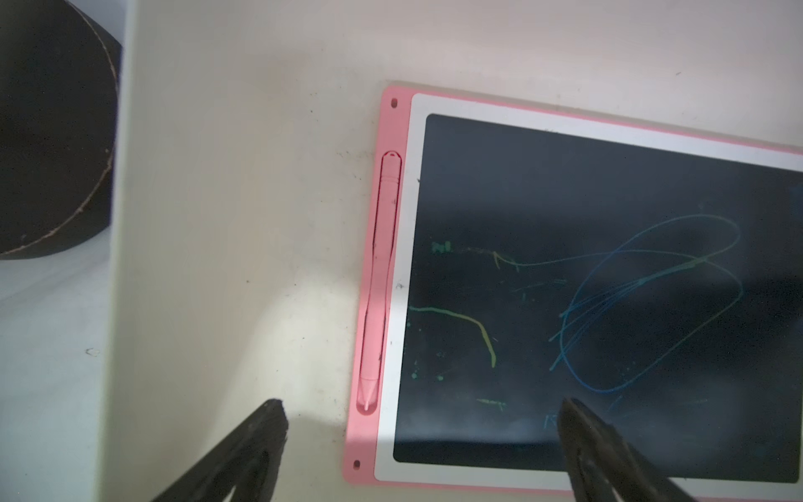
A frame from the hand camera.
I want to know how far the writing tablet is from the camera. 14cm
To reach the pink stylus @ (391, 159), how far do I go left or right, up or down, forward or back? Left by 1cm; up by 6cm; forward by 8cm
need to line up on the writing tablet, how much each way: Right by 9cm; up by 2cm
